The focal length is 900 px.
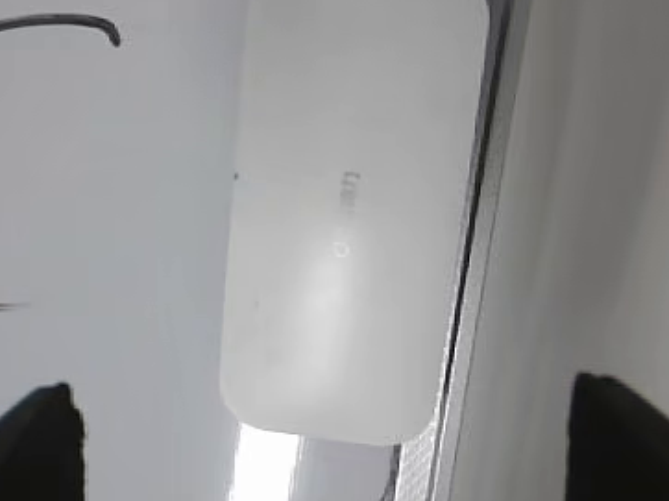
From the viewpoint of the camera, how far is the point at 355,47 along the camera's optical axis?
0.270 meters

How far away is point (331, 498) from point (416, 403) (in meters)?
0.043

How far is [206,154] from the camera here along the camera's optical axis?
282 mm

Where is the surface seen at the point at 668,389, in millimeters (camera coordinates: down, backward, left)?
(44, -291, -106)

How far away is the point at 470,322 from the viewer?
29.1 centimetres

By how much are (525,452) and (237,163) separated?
13.3 centimetres

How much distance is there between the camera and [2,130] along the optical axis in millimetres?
286

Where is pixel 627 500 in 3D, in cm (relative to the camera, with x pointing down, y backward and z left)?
(2.7, -10.0, -3.2)

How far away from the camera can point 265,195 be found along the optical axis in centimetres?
28.1

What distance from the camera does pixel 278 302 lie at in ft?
0.945

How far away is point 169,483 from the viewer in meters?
0.304

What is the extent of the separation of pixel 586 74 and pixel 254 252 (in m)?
0.115

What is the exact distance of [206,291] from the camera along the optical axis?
0.954 ft

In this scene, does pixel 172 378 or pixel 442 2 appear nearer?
pixel 442 2

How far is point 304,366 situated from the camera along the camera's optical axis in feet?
0.954

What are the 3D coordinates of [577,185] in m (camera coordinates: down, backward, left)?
(-0.020, -0.281, -0.075)

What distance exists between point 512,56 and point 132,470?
0.183m

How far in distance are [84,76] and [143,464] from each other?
0.128m

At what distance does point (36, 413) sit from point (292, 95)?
18.2cm
